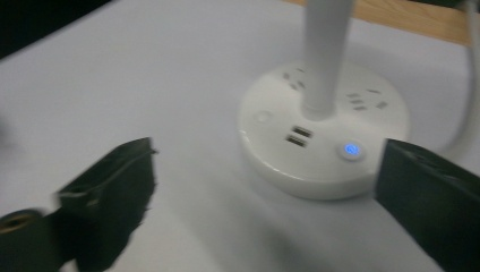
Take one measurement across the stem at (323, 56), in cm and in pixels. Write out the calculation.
Real size ≈ 2.1 cm
Edges: (304, 54), (342, 59)
Apparent size = √((342 − 304)² + (59 − 54)²) = 38 px
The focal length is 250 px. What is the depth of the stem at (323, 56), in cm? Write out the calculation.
Depth = focal length × real size / apparent size = 250 × 2.1 / 38 = 13.8 cm
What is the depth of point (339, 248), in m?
0.15
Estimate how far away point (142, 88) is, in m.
0.27
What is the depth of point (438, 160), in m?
0.07
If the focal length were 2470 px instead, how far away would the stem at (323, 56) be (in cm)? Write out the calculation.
Depth = focal length × real size / apparent size = 2470 × 2.1 / 38 = 136.5 cm
